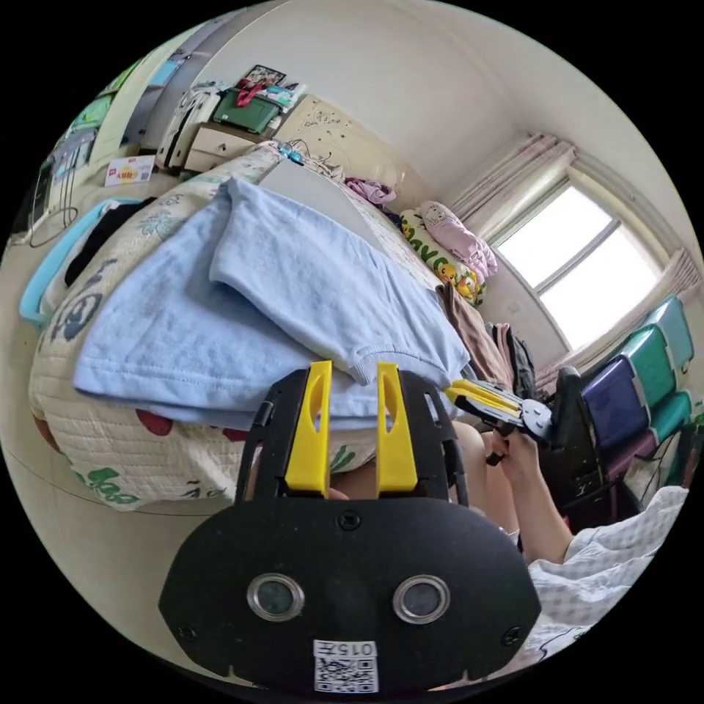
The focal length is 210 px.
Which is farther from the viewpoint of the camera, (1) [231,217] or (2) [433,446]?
(1) [231,217]

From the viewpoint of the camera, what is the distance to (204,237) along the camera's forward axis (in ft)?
0.523

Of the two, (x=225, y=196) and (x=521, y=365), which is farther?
(x=521, y=365)

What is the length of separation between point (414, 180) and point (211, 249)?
2622mm

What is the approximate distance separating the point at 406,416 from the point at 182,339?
148 millimetres

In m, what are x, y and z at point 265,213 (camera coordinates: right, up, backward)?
(-0.122, 0.193, -0.217)

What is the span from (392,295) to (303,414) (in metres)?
0.307

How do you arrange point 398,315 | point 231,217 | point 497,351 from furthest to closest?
point 497,351 > point 398,315 > point 231,217

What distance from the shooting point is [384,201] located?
164.7cm

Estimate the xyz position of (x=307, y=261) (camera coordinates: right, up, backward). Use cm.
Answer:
(-5.5, 10.9, -21.3)

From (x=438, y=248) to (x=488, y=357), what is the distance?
3.903ft

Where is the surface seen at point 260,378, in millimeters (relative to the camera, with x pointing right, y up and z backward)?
(-67, -14, -134)

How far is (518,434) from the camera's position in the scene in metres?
0.210

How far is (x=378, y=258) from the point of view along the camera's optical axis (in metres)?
0.374

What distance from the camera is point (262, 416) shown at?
83mm

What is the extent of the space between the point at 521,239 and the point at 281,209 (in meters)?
2.500

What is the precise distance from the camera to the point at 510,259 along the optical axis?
1.659 meters

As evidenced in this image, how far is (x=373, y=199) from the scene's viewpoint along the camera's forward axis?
160.1 centimetres

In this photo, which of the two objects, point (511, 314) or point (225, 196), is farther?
point (511, 314)

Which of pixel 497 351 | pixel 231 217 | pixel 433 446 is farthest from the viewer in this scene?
pixel 497 351

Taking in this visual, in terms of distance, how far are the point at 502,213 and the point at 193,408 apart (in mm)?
2535

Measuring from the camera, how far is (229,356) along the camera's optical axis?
0.412 ft

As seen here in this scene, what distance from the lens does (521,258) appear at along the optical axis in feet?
5.111
